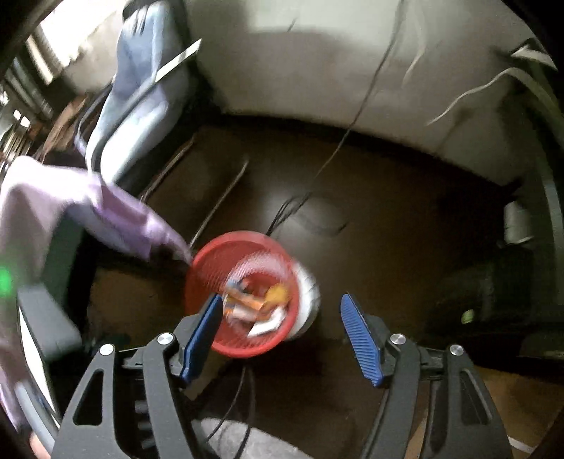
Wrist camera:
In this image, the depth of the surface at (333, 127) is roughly 84.6 centimeters.
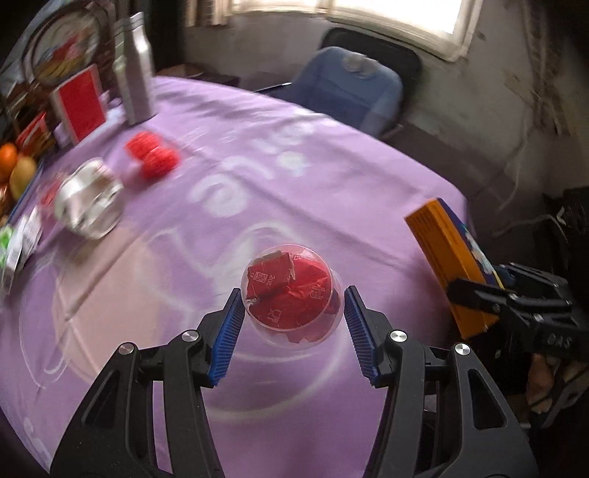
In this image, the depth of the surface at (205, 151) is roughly 25.5 centimeters.
